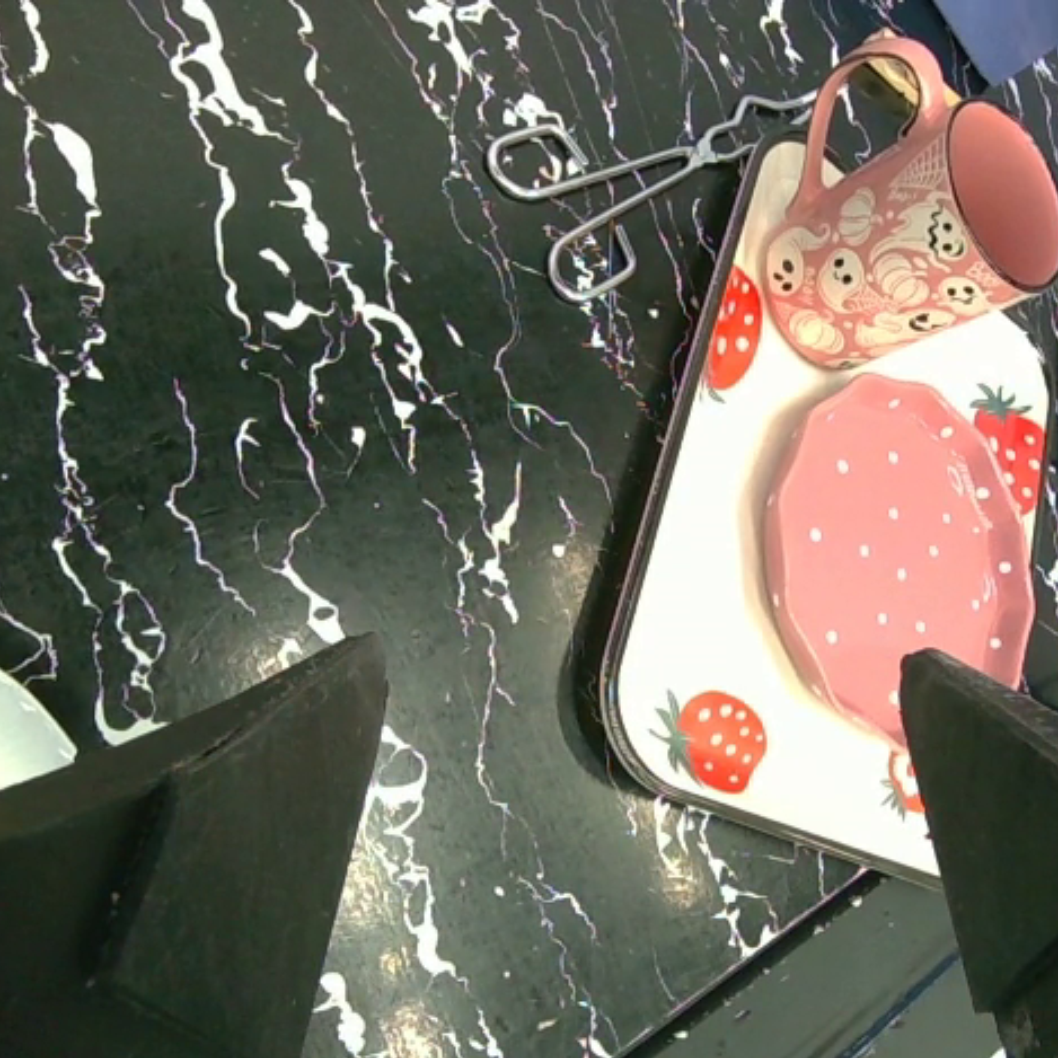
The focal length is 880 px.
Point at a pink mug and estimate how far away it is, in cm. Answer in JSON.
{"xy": [941, 231], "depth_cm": 35.8}
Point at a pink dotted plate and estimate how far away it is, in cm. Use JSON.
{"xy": [896, 558], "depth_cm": 46.2}
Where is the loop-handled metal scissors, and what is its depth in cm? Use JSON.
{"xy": [723, 145], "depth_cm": 45.3}
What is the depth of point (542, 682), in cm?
35.0
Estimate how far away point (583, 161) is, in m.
0.397
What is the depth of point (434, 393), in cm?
34.1
